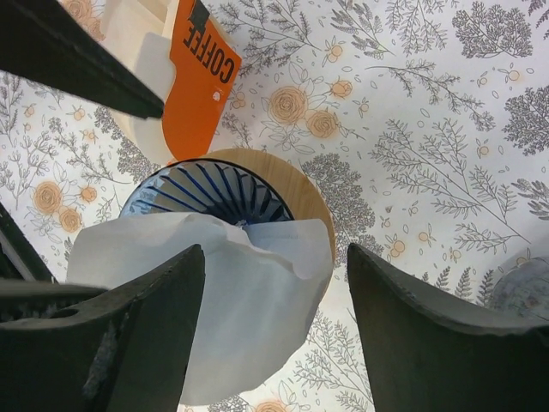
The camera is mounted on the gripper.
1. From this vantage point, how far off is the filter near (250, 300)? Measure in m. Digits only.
0.133
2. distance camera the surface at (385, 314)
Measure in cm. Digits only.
9.7
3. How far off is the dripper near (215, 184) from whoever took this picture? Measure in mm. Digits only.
158
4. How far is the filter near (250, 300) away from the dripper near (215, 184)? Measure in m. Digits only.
0.057
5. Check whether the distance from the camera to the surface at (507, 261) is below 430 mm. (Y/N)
Y.
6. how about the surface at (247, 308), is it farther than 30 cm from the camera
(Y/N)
N.
